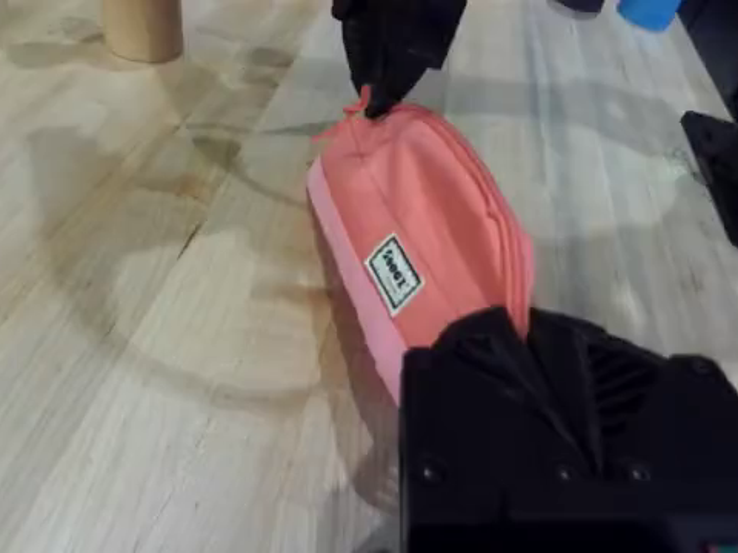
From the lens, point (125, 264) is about 30.8 cm away.
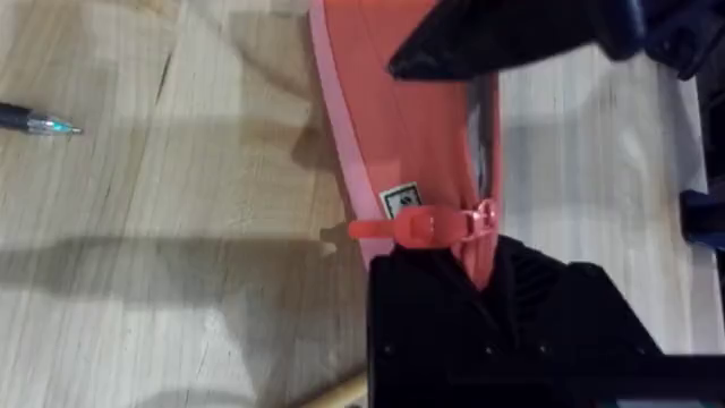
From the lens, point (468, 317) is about 13.3 cm away.
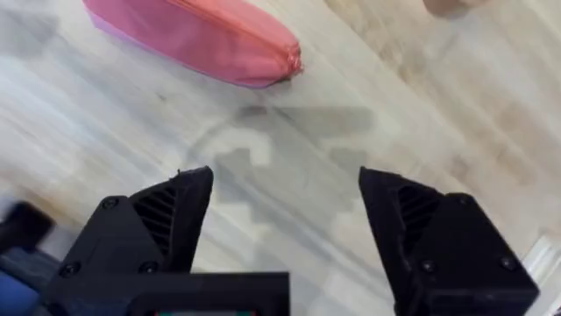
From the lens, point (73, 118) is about 36.8 cm away.
